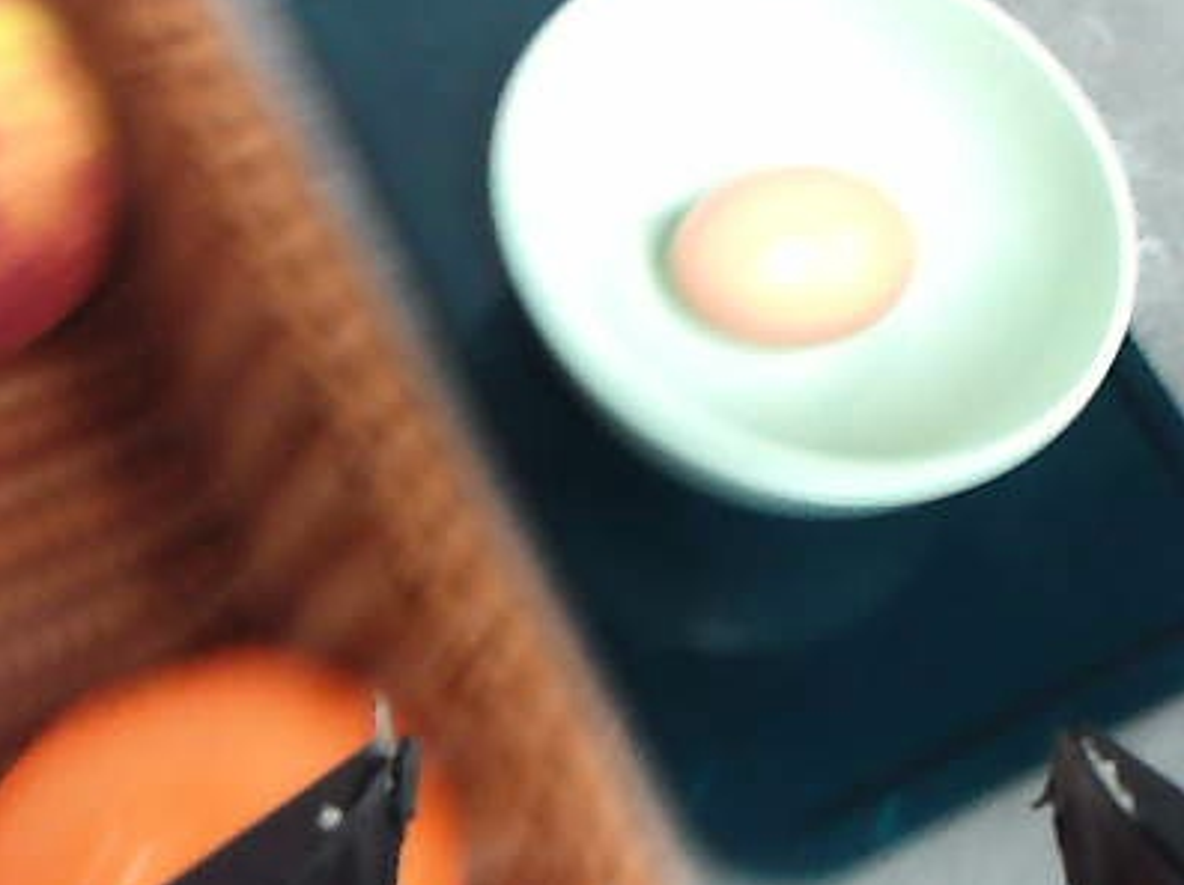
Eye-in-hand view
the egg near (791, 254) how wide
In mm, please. 62 mm
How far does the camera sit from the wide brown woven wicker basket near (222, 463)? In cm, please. 27.7 cm
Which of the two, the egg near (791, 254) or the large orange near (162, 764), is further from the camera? The egg
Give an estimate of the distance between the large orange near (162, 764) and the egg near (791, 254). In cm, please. 19.2 cm
